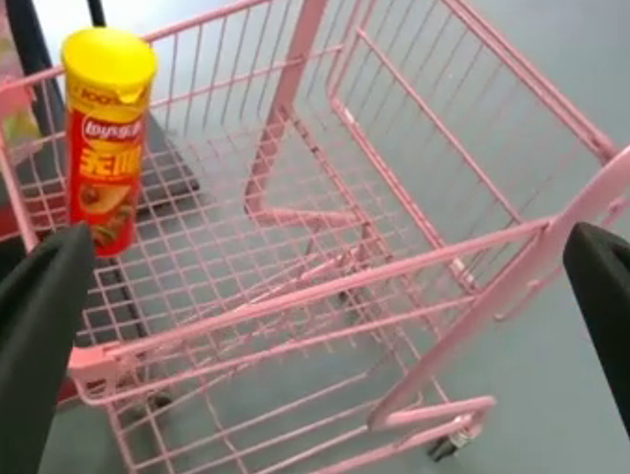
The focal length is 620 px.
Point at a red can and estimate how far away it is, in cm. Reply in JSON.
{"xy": [105, 140], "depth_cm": 48.4}
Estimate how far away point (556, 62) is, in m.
1.809
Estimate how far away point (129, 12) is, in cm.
180.6
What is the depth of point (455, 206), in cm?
149.9
